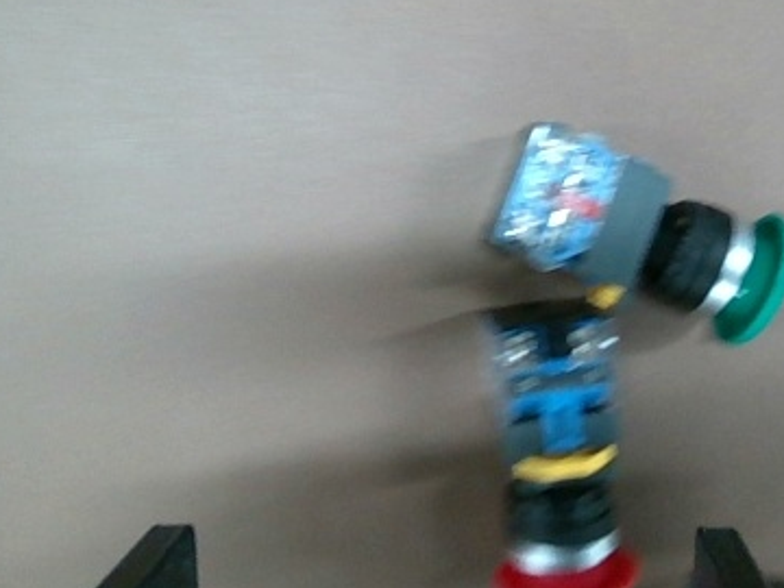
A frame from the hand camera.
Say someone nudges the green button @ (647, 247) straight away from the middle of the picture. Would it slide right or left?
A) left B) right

B

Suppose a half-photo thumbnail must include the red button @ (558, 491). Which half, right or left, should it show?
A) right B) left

A

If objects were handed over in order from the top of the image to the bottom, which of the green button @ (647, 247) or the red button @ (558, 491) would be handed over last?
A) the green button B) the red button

B

